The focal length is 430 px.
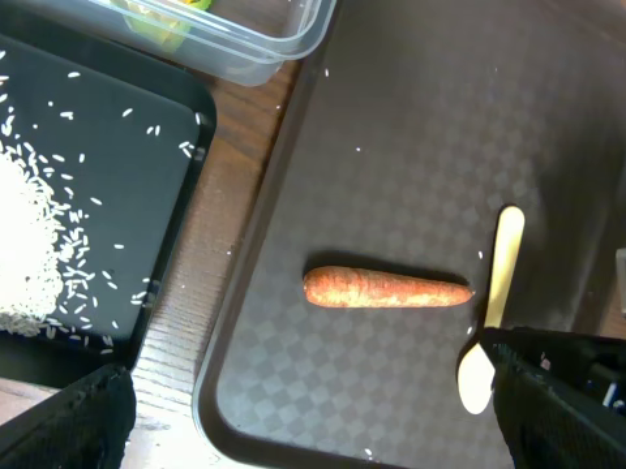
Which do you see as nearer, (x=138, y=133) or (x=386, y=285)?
(x=138, y=133)

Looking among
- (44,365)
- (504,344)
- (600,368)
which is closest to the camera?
(600,368)

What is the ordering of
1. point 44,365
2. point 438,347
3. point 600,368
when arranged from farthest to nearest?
1. point 438,347
2. point 44,365
3. point 600,368

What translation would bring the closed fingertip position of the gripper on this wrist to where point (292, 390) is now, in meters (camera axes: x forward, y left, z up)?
(0.206, 0.013, -0.077)

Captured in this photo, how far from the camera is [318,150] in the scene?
0.295 m

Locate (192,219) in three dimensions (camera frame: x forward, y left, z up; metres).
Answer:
(0.279, 0.080, 0.010)

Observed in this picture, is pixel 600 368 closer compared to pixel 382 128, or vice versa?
pixel 600 368

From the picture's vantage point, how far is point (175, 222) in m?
0.273

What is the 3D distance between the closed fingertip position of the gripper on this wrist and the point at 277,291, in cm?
20.0

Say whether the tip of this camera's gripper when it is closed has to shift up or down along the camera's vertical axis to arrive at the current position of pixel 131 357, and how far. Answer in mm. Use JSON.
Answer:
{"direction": "down", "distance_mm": 45}

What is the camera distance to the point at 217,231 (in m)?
0.284

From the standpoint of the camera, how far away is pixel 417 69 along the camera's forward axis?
311 millimetres

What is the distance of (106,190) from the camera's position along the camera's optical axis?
0.263 metres

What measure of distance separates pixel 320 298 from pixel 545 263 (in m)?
0.198

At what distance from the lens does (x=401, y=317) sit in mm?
318

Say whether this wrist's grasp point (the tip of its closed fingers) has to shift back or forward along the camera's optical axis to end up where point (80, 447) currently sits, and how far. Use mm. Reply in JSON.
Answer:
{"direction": "back", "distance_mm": 20}

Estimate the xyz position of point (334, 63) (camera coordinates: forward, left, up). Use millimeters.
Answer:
(295, -15, 120)

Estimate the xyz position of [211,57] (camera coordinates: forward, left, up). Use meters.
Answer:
(0.240, 0.058, 0.100)

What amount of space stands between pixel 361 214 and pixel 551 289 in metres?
0.178

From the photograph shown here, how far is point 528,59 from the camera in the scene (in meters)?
0.333

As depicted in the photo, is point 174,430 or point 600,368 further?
point 174,430

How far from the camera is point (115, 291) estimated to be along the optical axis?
0.878 feet

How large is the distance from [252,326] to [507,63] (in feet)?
0.915

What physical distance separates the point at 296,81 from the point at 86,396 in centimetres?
25.4

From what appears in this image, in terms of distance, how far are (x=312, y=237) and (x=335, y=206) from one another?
2.8 centimetres

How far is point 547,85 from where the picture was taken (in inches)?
13.34

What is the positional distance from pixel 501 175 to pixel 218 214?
219mm
